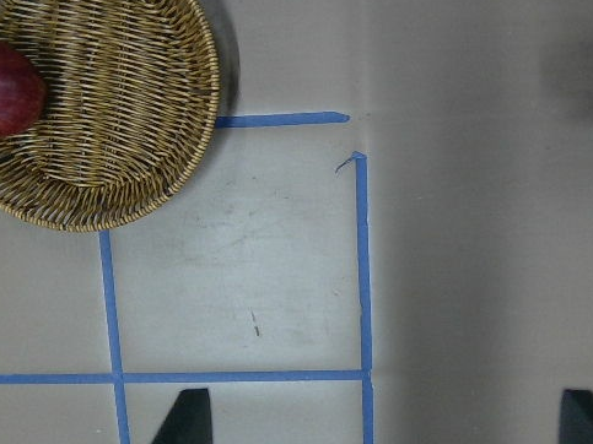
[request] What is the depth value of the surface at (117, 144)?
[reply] Looks like 20.2 in.
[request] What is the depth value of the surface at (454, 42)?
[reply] Looks like 18.4 in.
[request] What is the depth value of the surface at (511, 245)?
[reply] Looks like 19.4 in.
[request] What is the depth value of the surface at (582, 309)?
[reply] Looks like 19.5 in.
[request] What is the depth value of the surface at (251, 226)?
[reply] Looks like 20.4 in.
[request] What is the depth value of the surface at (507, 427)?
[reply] Looks like 20.6 in.
